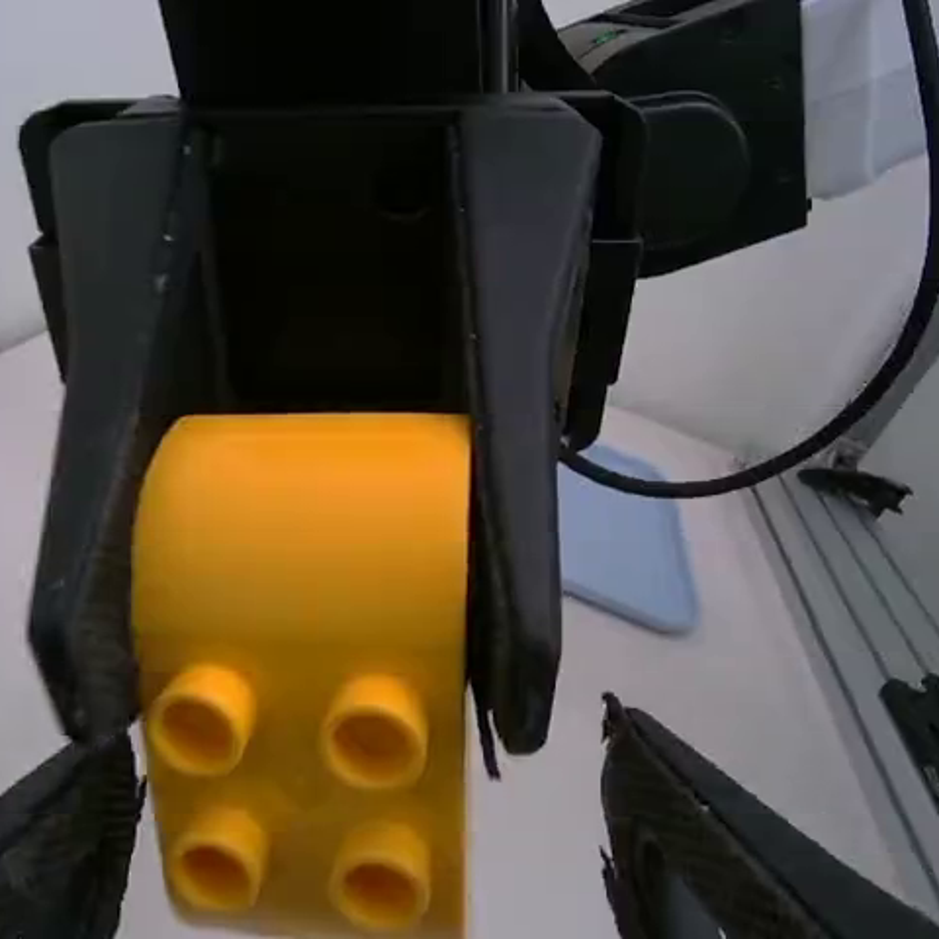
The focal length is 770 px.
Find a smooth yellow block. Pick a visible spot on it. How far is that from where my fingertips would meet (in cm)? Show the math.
Where the fingertips would meet: at (370, 754), depth ≈ 9.5 cm
Smooth yellow block: at (304, 556), depth ≈ 6.6 cm
Ahead = object depth − fingertip depth = 6.6 − 9.5 = -2.9 cm
Right of the fingertips ≈ -0.6 cm
Down from the fingertips ≈ -2.8 cm
Total distance = √(ahead² + right² + down²) = √((-2.9)² + (-0.6)² + (-2.8)²) = 4.1 cm
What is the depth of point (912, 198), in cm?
72.6
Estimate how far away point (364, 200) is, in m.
0.115
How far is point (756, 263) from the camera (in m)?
0.796
